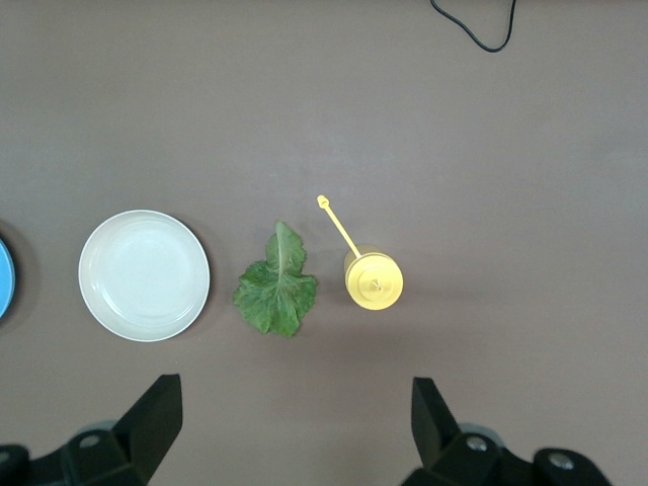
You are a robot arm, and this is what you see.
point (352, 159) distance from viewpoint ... 58.3 cm.
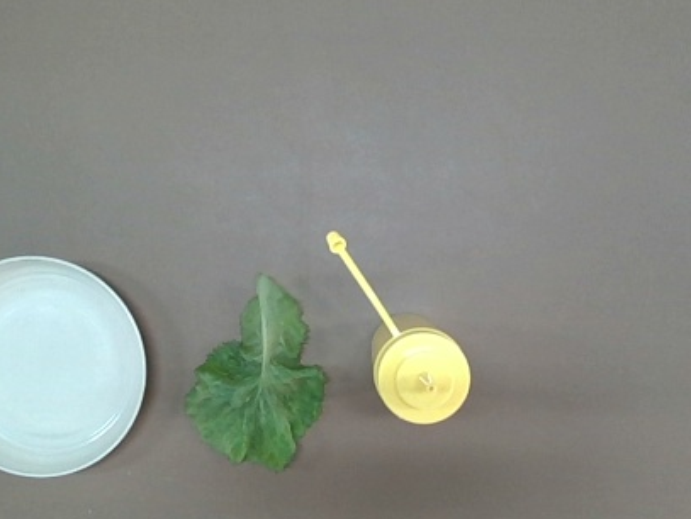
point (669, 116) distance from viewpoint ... 58.8 cm.
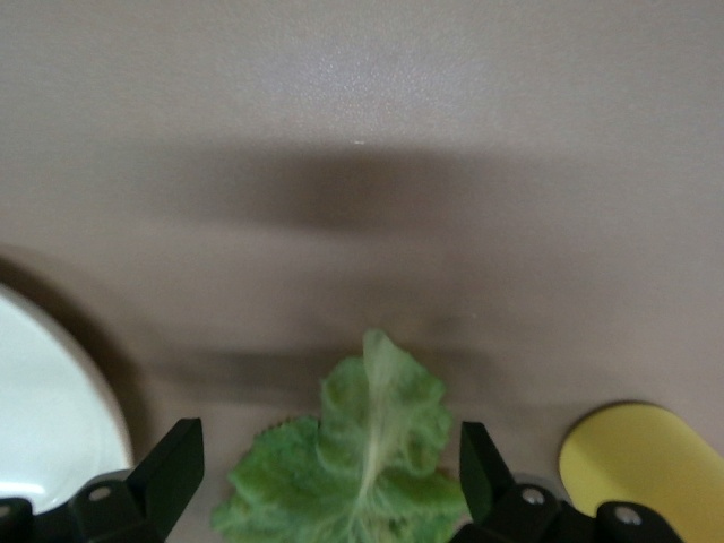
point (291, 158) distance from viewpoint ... 17.3 cm.
